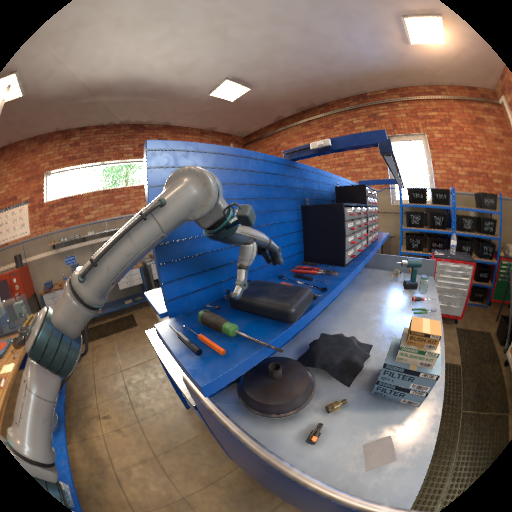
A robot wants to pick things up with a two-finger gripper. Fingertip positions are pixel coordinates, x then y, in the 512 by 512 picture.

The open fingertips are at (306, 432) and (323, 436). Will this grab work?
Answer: Yes

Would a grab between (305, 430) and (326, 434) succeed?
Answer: Yes

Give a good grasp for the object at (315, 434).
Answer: [[307, 431], [323, 436]]

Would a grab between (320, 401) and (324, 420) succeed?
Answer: No

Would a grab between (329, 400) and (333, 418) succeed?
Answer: Yes

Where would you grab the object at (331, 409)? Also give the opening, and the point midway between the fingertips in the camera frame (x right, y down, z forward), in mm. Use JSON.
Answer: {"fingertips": [[333, 400], [339, 415]], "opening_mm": 66, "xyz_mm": [249, 469, 418]}

